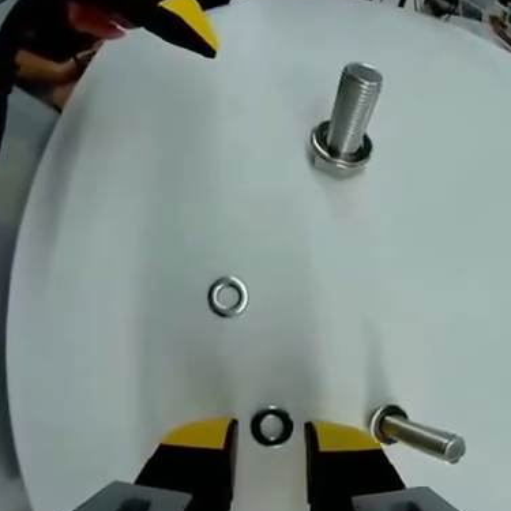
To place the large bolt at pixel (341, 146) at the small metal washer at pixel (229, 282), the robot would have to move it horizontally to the left in the image.
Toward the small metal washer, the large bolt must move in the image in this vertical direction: down.
